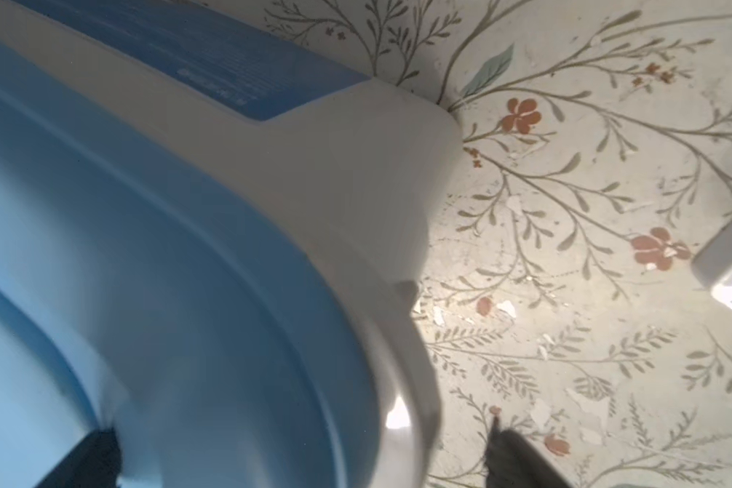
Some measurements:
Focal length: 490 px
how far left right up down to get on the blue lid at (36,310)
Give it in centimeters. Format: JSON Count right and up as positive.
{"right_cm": -4.8, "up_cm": 2.7}
